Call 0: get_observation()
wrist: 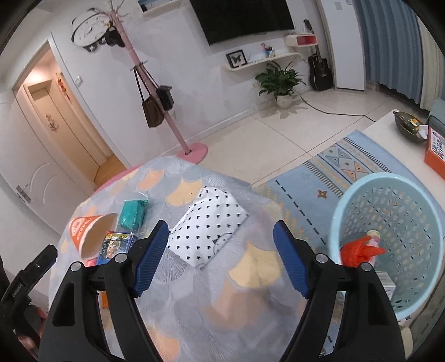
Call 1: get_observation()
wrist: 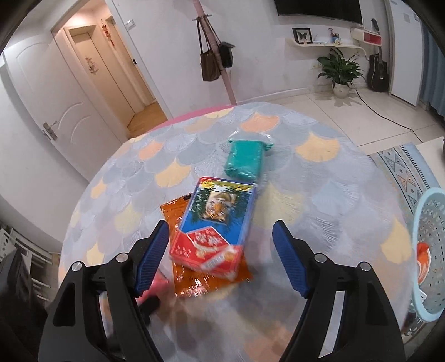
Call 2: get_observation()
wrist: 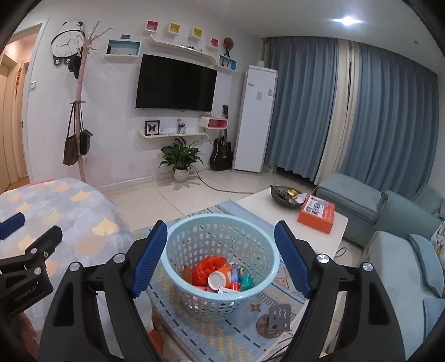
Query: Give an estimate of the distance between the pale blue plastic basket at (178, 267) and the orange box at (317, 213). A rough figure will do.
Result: Straight line: 33 inches.
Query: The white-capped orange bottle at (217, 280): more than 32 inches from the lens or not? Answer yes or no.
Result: no
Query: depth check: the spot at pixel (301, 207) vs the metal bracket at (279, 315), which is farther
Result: The more distant is the spot at pixel (301, 207).
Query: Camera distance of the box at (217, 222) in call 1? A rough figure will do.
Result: Looks like 6 inches.
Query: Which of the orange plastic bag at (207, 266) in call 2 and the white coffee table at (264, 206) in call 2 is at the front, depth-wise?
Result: The orange plastic bag is closer to the camera.
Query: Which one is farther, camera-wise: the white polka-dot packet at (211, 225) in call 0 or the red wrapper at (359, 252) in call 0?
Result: The farther one is the red wrapper.
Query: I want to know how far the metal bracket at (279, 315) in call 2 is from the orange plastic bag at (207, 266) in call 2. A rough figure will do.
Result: They're about 10 inches apart.
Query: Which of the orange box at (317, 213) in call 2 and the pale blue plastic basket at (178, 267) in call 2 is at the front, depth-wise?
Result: The pale blue plastic basket, by the look of it.
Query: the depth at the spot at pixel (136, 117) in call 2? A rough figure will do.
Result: I'd estimate 63 inches.
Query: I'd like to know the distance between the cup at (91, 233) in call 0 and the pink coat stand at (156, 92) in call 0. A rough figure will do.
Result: Estimated: 51 inches.
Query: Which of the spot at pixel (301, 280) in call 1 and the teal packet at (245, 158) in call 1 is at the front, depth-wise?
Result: The spot at pixel (301, 280) in call 1 is nearer.
